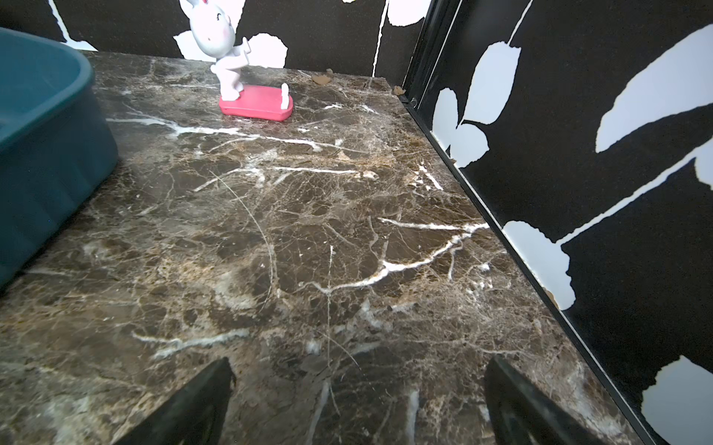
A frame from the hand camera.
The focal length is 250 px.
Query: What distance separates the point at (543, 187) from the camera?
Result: ~27.6 centimeters
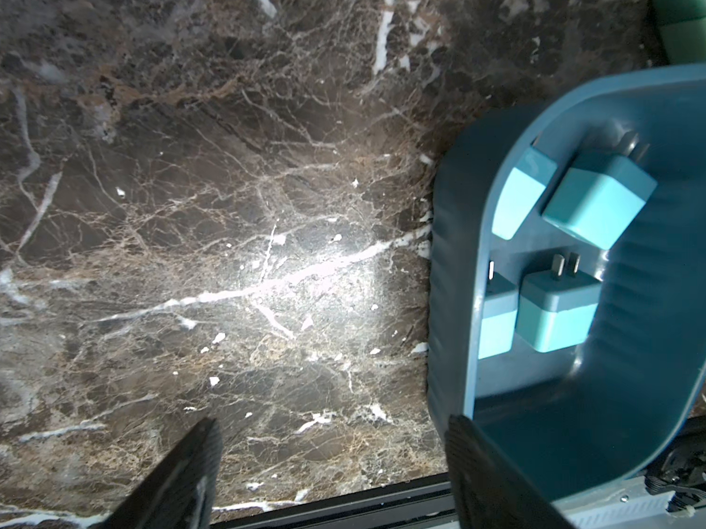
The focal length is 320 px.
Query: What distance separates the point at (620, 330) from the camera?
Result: ~25.2 centimeters
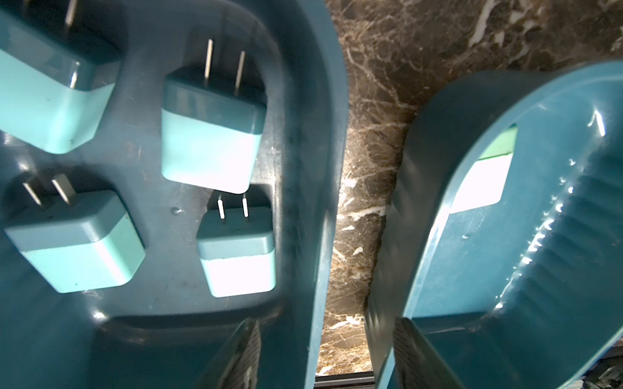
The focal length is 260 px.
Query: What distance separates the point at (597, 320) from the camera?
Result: ~17.1 centimeters
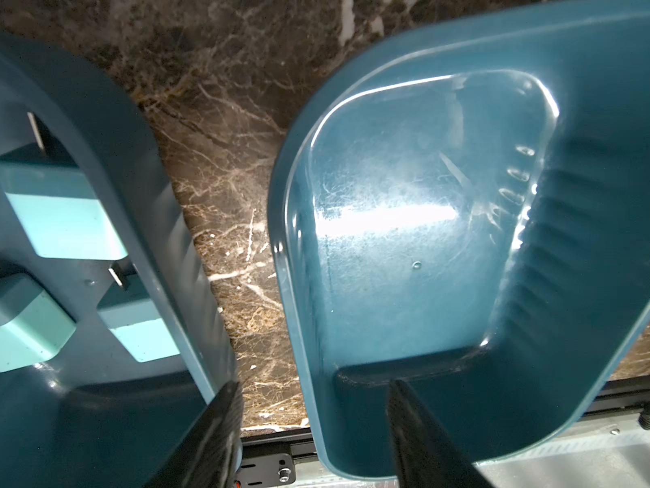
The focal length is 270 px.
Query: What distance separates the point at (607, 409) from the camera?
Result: ~33.0 centimeters
